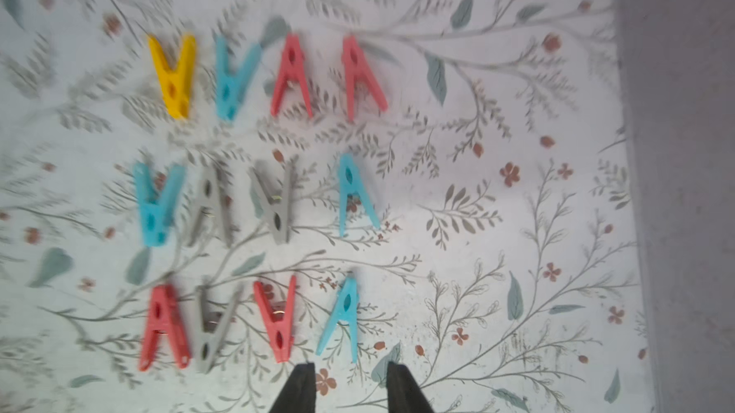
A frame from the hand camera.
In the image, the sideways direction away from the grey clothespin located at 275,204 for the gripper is right.
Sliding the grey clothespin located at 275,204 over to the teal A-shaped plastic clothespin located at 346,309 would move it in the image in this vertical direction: down.
